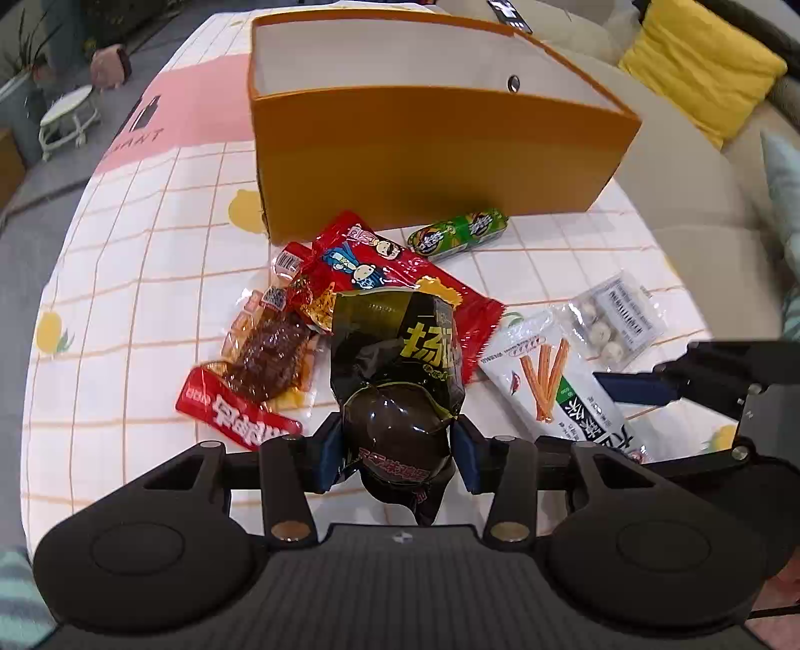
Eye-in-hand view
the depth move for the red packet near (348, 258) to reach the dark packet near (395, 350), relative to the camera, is closer
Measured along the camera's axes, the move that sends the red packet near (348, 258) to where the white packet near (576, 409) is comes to 0.125 m to the right, 0.084 m down and 0.023 m back.
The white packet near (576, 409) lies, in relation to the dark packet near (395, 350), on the right side of it in the image.
